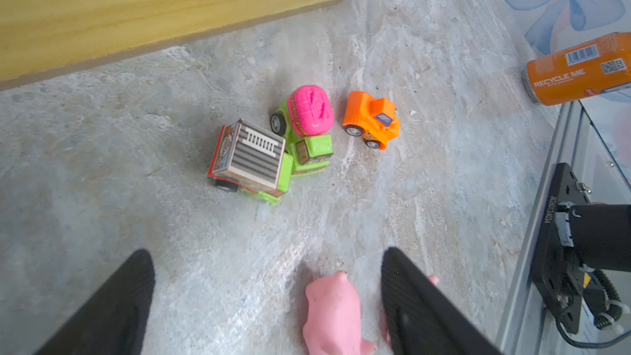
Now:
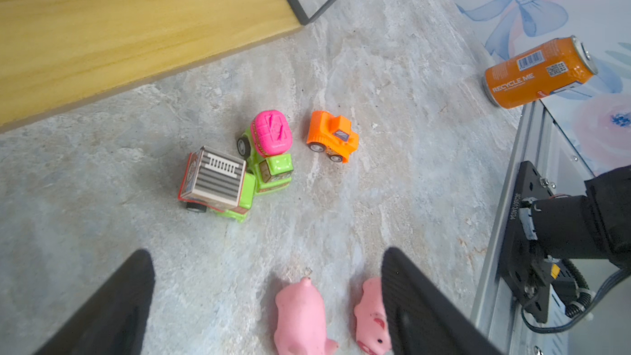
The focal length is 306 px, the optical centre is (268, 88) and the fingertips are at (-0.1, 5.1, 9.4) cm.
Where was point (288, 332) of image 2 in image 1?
[321, 329]
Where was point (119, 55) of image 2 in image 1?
[148, 10]
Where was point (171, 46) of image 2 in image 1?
[204, 5]
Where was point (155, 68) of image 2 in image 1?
[186, 28]
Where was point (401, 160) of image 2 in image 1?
[438, 152]
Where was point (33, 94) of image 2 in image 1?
[53, 46]
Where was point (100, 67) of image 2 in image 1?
[127, 21]
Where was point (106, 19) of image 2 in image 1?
out of view
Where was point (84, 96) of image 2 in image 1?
[109, 53]
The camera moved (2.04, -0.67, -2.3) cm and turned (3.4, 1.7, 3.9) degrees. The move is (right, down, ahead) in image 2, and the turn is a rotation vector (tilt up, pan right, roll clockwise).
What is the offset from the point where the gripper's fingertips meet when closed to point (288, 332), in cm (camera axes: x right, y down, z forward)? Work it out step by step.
In image 1: (321, 329)
Lens distortion: small
Without the rotation = (321, 329) rotated by (-3.4, -1.7, -3.9) degrees = (332, 354)
Parallax in x = 332 - 288 = 44 px
Pixels from centre = 332 - 268 = 64 px
Depth = (focal length · move right - pixels from centre · move ahead) / parallax = (306 · 2.04 - 64 · (-2.3)) / 44 = (624.24 - (-147.2)) / 44 = 771.44 / 44 = 17.5 cm
Right of the camera ≈ 1.2 cm
Down from the camera ≈ 13.0 cm
Offset = (right, down, depth) - fingertips = (1.2, 13.0, 17.5) - (-0.1, 5.1, 9.4) = (1.3, 7.9, 8.1) cm
Between the fingers? no
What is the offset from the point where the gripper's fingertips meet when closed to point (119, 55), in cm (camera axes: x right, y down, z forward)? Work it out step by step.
In image 1: (148, 10)
Lens distortion: small, but non-square pixels can throw off triangulation
Depth by eye ≈ 19.8 cm
Right of the camera = (x - centre x) · depth / focal length = (119 - 268) · 19.8 / 306 = -9.6 cm
Down from the camera = (y - centre y) · depth / focal length = (55 - 88) · 19.8 / 306 = -2.1 cm
Offset = (right, down, depth) - fingertips = (-9.6, -2.1, 19.8) - (-0.1, 5.1, 9.4) = (-9.5, -7.2, 10.4) cm
Between the fingers? no
